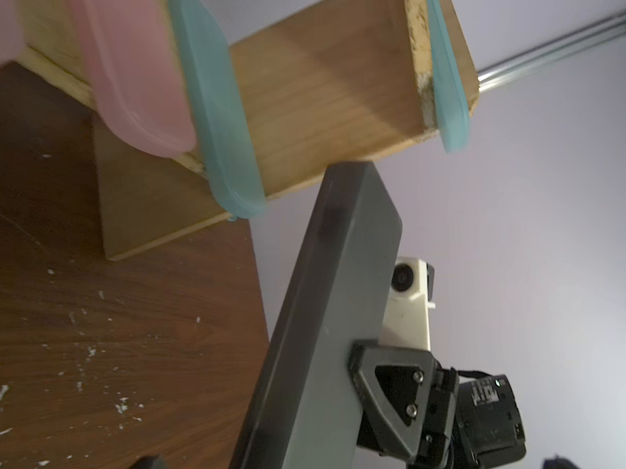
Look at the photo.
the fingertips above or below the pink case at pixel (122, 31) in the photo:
Below.
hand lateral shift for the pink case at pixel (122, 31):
Left by 164 mm.
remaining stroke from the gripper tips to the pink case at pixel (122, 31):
217 mm.
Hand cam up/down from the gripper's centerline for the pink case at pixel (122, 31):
Up.
